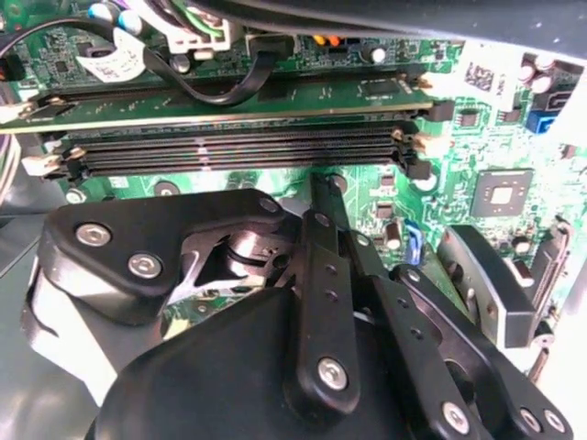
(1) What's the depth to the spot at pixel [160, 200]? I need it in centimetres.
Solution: 9.2
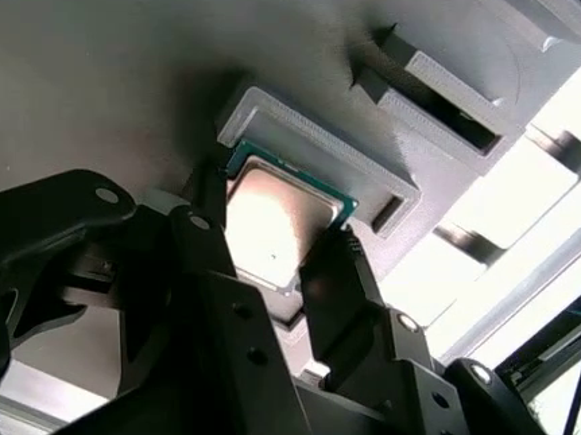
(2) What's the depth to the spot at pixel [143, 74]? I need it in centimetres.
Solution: 14.5
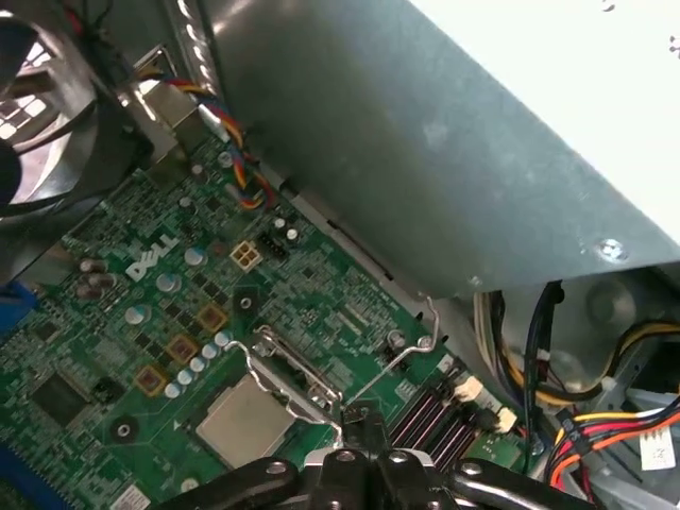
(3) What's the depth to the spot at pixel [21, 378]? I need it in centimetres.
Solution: 18.1
